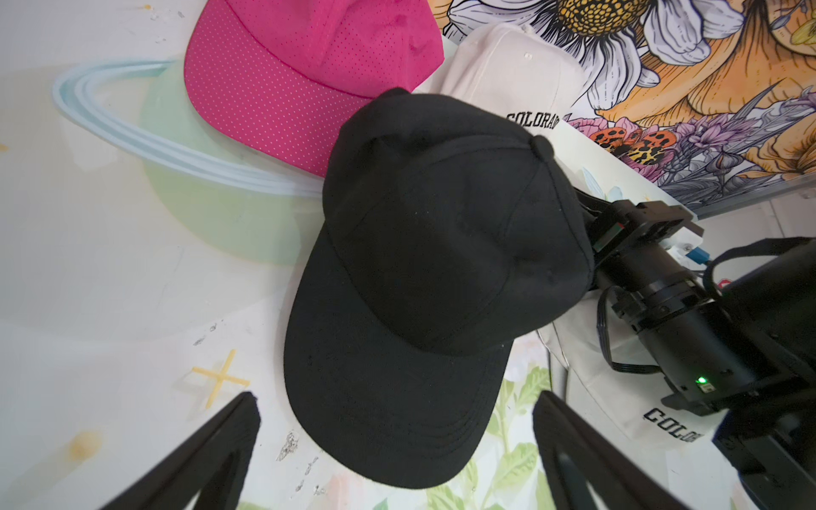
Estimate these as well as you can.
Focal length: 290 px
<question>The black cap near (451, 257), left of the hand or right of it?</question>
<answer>Right</answer>
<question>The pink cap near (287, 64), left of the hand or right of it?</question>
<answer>Left</answer>
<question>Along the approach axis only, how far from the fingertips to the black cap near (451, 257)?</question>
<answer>Approx. 6.4 centimeters</answer>
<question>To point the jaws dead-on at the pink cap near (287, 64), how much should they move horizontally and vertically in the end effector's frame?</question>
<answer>8.7 centimeters left and 10.5 centimeters up</answer>
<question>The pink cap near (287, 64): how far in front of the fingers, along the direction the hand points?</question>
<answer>Approx. 19.6 centimeters</answer>
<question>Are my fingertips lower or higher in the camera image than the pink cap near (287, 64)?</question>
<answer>Lower</answer>
